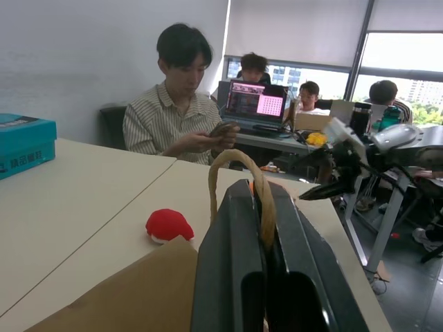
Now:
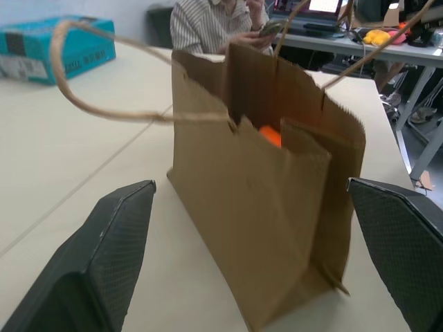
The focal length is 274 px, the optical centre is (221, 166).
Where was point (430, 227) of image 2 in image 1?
on the gripper
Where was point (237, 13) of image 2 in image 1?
[189, 114]
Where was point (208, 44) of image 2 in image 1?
[159, 141]
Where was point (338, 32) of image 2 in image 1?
[284, 133]
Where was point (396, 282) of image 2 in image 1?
on the gripper
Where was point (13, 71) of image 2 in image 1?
out of view
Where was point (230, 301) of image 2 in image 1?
out of view
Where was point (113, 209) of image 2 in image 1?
on the gripper
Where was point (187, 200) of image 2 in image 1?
out of view
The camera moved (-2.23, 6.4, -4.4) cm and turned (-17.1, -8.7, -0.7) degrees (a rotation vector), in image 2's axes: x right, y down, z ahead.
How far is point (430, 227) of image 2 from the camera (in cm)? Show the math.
In image 1: it moves with the camera, so can't triangulate
Depth ≈ 6.2 cm
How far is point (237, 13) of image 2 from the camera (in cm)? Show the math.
In image 1: (189, 114)
Lens distortion: small
Corrected for the turn = (189, 114) rotated by (17.1, 8.7, 0.7) degrees = (231, 22)
Disparity in y = 22 - 13 = 9 px, too small to triangulate
Depth ≈ 96.8 cm
